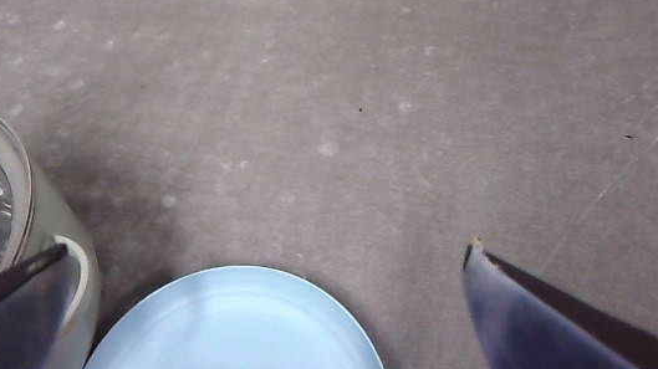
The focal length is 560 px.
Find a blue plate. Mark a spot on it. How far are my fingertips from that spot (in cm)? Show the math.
Where the fingertips would meet: pixel (269, 259), depth ≈ 13.4 cm
Blue plate: pixel (253, 336), depth ≈ 39.2 cm
Forward = object depth - fingertip depth = 39.2 - 13.4 = 25.8 cm
Right of the fingertips ≈ -1.2 cm
Down from the fingertips ≈ 10.3 cm
Distance = sqrt(forward^2 + right^2 + down^2) = sqrt(25.8^2 + (-1.2)^2 + 10.3^2) = 27.8 cm
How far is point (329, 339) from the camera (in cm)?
38.0
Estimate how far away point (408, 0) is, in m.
0.63
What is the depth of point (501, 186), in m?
0.46
